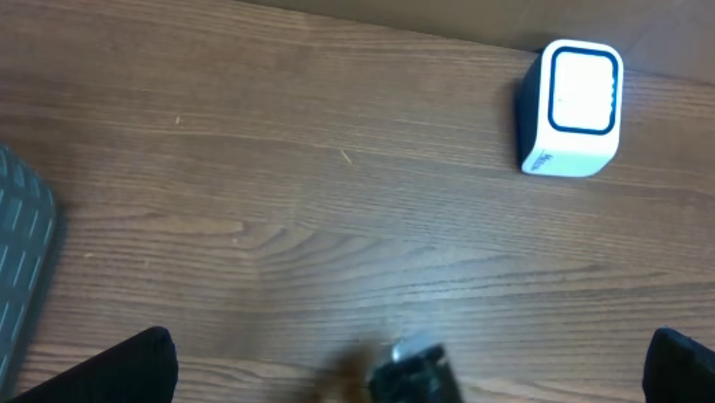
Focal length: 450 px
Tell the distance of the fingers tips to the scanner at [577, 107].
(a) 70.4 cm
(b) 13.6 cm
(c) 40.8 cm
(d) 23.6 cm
c
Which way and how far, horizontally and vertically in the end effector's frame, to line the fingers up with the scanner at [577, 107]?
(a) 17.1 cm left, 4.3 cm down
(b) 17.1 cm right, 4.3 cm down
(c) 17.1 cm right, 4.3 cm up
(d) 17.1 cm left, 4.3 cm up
b
